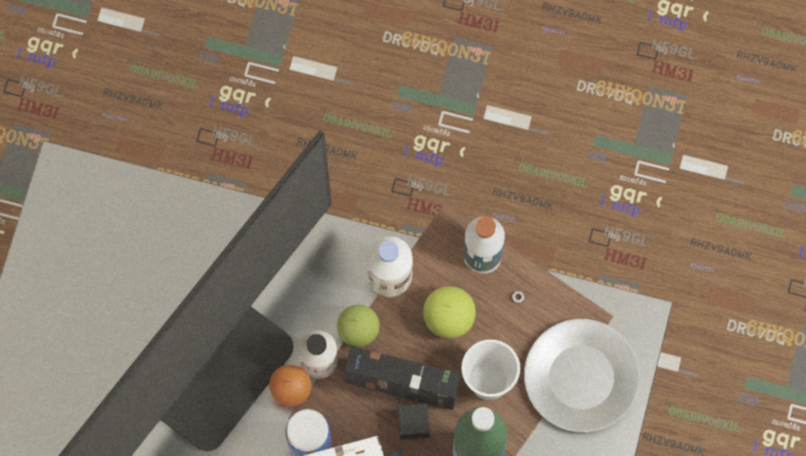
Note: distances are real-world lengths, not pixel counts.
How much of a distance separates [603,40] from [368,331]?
108.4 cm

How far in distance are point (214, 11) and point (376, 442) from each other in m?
1.320

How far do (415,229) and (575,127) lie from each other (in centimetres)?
34.6

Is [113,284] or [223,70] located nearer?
[113,284]

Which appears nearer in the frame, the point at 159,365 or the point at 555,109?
the point at 159,365

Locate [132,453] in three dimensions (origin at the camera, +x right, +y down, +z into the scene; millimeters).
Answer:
(-396, 330, 3867)

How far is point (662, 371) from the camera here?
4656mm

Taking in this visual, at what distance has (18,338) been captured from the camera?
3999 mm

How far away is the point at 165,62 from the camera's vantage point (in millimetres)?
4806

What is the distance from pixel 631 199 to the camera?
15.543 feet

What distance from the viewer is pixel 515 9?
483.1 centimetres

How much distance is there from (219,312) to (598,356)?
60.5cm

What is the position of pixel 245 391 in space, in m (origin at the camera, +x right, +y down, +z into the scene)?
(-0.236, 0.246, 3.967)

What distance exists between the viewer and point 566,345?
13.084 ft

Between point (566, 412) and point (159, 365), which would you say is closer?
point (159, 365)

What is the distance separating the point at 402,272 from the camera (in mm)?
3912

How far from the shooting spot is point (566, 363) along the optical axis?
398.3 centimetres

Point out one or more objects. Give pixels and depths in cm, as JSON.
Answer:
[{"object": "box", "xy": [402, 377], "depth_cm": 388.7}, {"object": "cup", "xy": [490, 369], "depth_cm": 398.1}]
